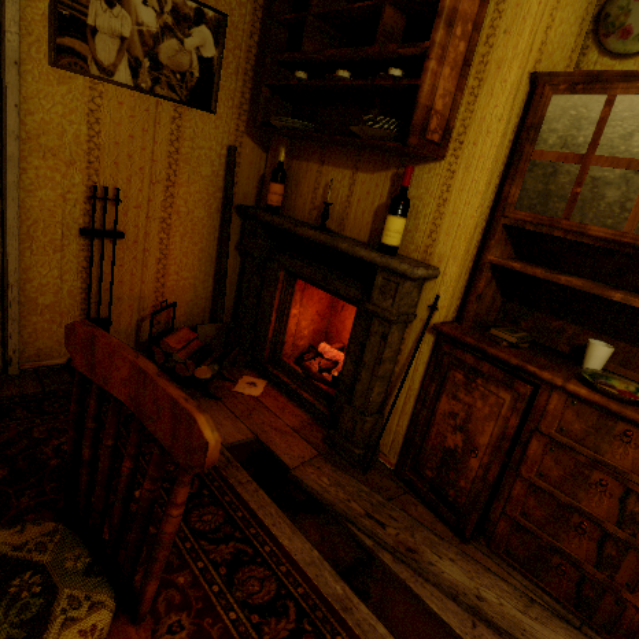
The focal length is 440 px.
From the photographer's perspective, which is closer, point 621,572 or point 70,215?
point 621,572

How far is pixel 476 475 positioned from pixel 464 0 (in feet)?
7.19

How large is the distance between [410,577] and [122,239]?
2.59 m

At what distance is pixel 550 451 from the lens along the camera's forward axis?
1933mm

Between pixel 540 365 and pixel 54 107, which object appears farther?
pixel 54 107

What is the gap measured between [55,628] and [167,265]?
260 cm

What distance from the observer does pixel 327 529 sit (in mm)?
2103

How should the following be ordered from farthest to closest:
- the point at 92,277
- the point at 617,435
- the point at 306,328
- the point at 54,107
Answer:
the point at 306,328, the point at 92,277, the point at 54,107, the point at 617,435

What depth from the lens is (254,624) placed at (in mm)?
1563

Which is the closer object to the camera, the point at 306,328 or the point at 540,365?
the point at 540,365

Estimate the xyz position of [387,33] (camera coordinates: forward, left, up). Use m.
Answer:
(2.22, -0.34, 1.44)

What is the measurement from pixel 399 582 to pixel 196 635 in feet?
2.87

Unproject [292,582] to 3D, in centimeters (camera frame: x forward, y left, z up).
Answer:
(176, 11, -106)

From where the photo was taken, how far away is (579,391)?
1.81 metres

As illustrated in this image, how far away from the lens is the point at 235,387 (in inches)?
125

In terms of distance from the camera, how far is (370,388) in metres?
2.55

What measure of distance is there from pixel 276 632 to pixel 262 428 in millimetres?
1301

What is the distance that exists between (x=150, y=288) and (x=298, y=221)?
117 centimetres

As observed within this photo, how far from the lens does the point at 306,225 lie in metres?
2.93

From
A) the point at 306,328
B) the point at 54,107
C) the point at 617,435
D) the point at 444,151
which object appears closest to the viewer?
the point at 617,435

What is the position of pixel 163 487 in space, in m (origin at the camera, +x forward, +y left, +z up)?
(2.10, 0.75, -0.80)

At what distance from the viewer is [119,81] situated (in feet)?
8.47

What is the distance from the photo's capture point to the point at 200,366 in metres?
2.97
